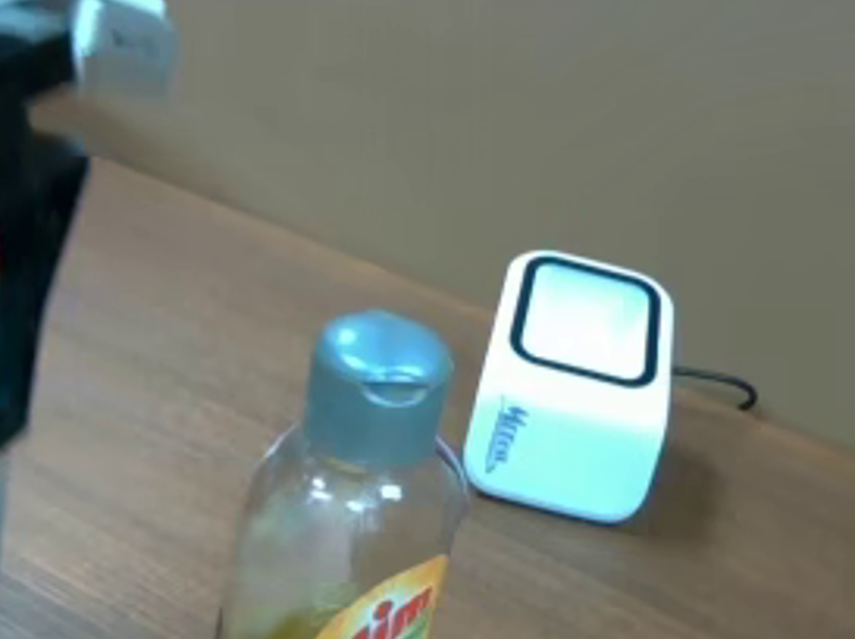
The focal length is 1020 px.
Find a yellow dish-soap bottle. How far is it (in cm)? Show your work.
Position in the image: (358, 490)
Opposite edges: (231, 589), (429, 638)
Size in the image = √((429 - 231)² + (638 - 589)²) = 204 px
True size ≈ 4.9 cm
Distance from the camera = focal length × true size / size in the image = 1020 × 4.9 / 204 = 24.5 cm
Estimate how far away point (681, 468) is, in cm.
55.4
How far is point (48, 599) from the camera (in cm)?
35.5
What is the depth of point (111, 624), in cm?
35.2
